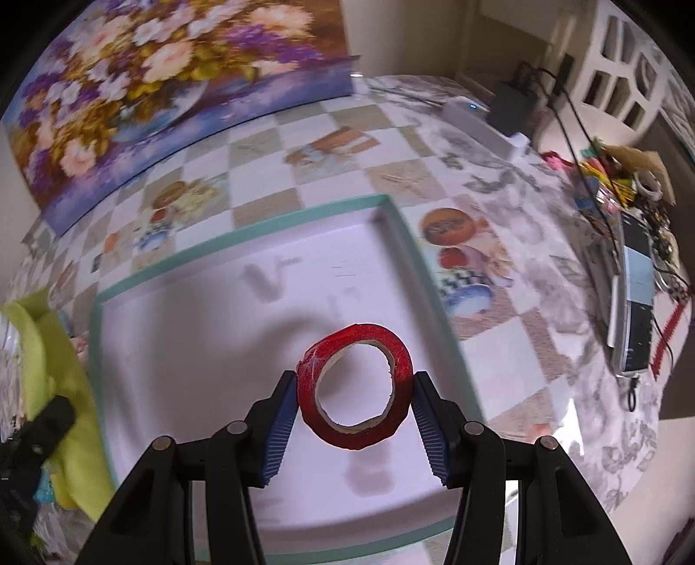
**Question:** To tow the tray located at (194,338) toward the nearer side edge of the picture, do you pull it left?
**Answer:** yes

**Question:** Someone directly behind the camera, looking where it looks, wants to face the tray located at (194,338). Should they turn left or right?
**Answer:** left

